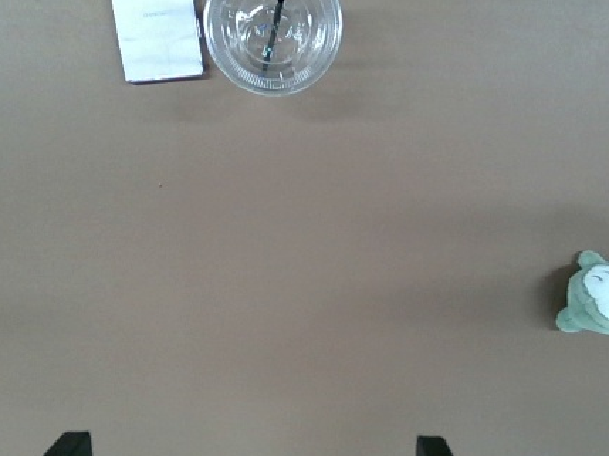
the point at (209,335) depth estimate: 60.4 cm
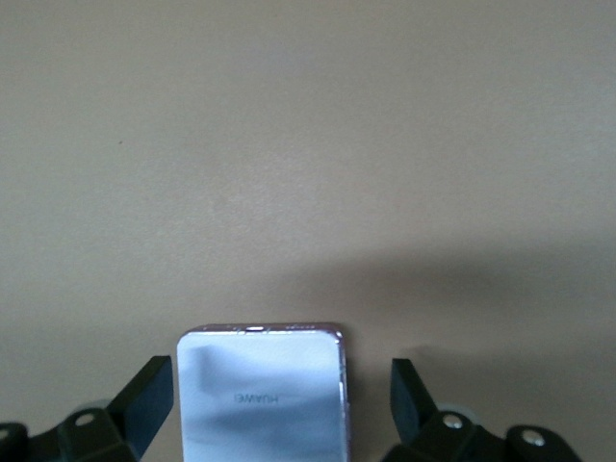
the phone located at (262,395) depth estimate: 16.4 cm
